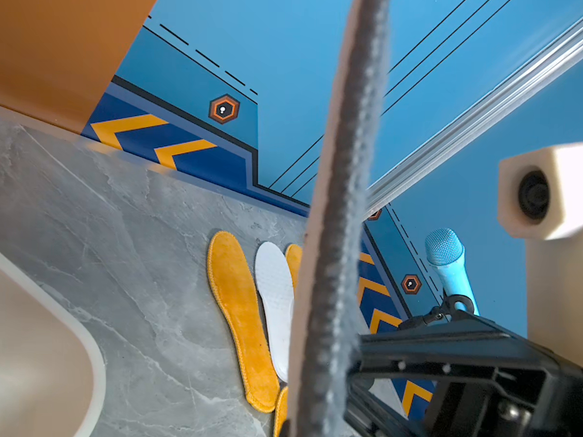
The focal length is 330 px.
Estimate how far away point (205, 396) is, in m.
0.336
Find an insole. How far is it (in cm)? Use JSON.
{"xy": [226, 265], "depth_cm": 45.5}
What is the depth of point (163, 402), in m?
0.301
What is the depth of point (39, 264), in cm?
28.1
